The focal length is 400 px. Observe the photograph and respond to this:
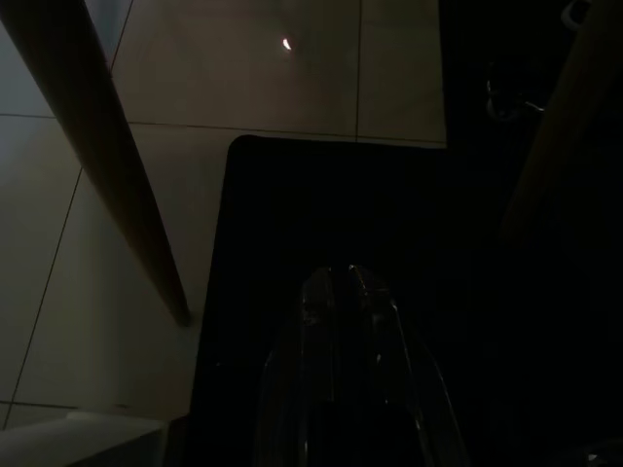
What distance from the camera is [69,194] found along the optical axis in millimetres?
848

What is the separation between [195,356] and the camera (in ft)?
2.393

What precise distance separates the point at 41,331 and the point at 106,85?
2.150ft

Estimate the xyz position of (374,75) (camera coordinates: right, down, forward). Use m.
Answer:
(0.139, -0.354, 0.950)

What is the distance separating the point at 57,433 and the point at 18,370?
32.4cm

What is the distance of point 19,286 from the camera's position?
0.777 metres

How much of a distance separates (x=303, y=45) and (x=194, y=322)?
0.693 m

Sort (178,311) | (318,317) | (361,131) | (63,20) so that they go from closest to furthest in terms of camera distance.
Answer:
(318,317), (63,20), (178,311), (361,131)

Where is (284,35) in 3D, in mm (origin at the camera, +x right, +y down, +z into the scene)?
(-77, -469, 994)

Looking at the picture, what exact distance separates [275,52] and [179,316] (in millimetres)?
661

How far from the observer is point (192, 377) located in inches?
28.21

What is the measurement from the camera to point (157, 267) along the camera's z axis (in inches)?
19.85

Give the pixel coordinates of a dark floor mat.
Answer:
(292,213)

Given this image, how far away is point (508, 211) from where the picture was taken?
0.733 m

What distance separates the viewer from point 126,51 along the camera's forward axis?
0.976 m

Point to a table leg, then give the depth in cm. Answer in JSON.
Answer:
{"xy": [108, 165], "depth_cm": 33.6}

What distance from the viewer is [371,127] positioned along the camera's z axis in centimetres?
90.1

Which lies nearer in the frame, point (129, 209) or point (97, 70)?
point (97, 70)

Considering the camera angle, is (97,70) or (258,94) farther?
(258,94)
